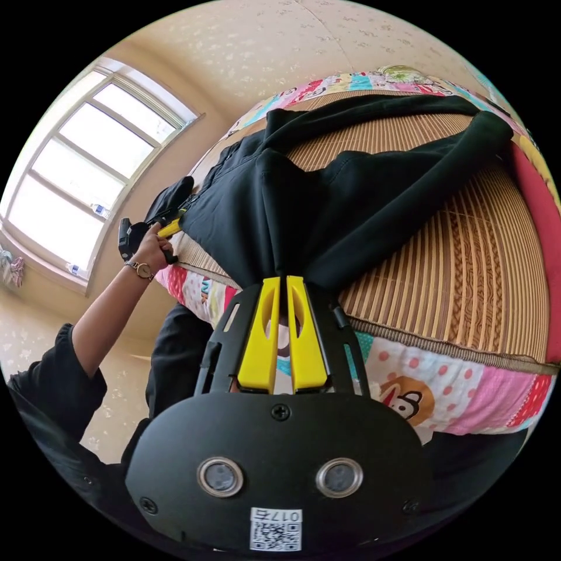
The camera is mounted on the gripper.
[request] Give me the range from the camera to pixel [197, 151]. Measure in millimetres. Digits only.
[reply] 1093
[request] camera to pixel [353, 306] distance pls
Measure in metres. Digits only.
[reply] 0.138
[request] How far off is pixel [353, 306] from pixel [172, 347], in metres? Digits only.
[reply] 0.358
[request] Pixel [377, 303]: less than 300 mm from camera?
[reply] Yes
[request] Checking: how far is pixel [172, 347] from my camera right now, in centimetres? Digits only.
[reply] 29.6
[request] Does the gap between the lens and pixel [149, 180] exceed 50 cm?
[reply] Yes
